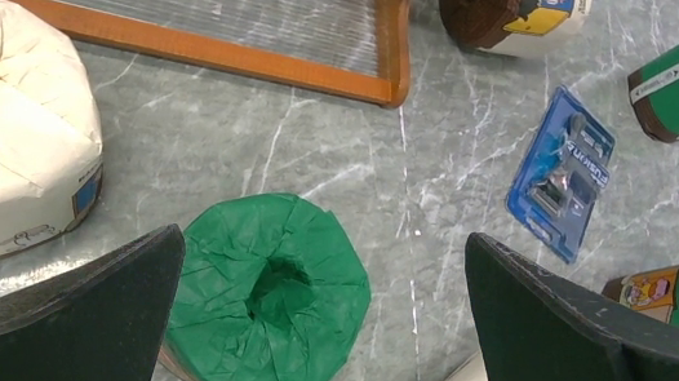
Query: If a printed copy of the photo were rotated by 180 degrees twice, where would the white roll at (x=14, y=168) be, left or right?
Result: Left.
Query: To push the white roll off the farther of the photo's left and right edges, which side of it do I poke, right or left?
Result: Left.
